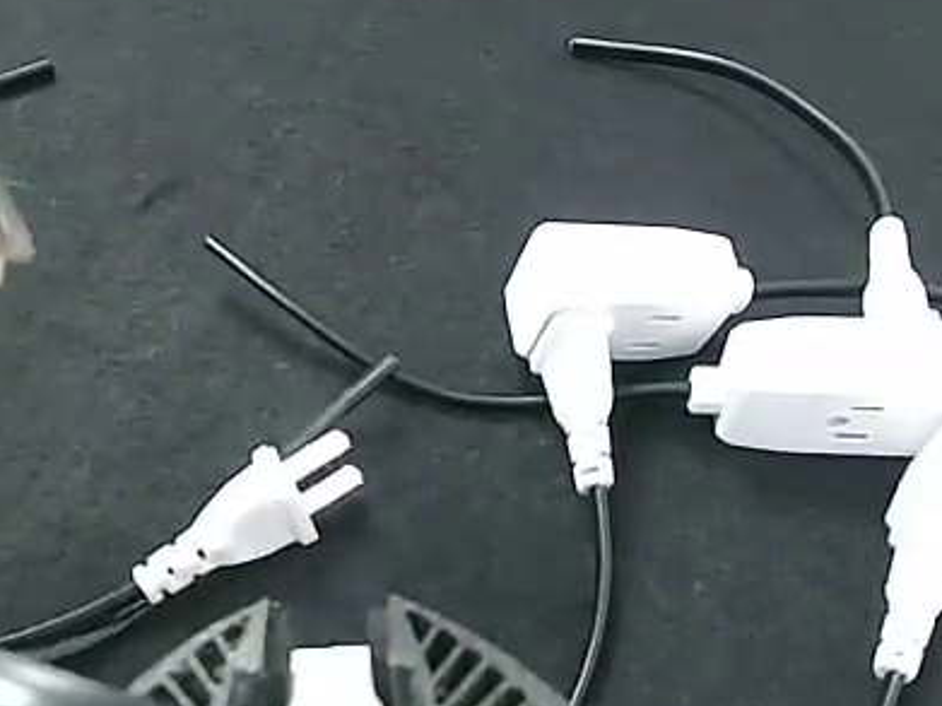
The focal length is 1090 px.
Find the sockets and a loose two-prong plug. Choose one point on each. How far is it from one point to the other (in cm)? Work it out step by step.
Sockets: pixel (829, 384), depth ≈ 23.6 cm
Loose two-prong plug: pixel (254, 514), depth ≈ 22.4 cm
Gap in the image plane ≈ 12.5 cm
Depth gap = 23.6 - 22.4 = 1.2 cm
Total distance = sqrt(gap in the image plane^2 + depth gap^2) = sqrt(12.5^2 + 1.2^2) = 12.6 cm
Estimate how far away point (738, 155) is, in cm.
30.6
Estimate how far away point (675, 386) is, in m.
0.258
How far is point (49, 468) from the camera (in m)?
0.247
